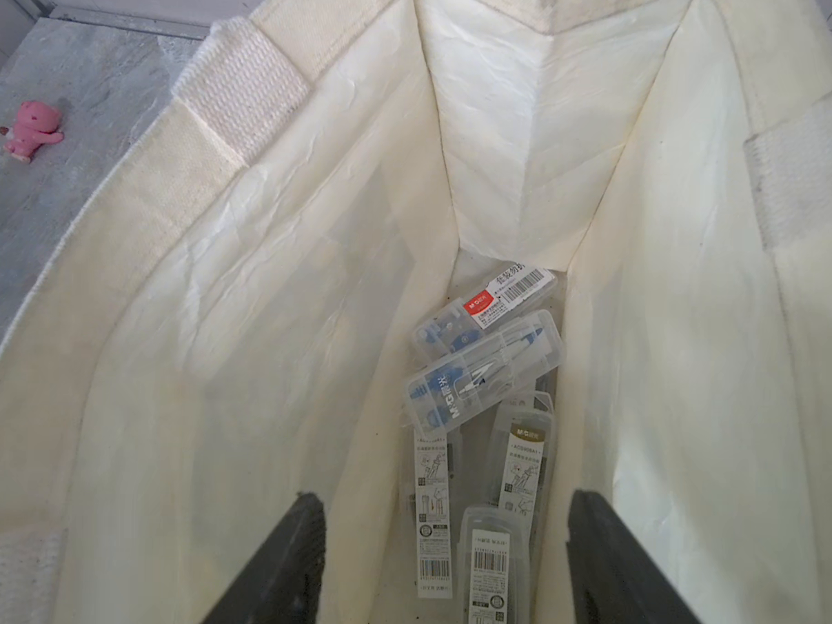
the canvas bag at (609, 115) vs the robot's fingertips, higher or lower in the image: higher
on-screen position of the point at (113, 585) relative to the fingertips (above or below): below
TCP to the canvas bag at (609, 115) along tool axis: 7.1 inches
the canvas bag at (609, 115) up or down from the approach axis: up
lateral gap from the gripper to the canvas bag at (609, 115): right: 3.2 inches
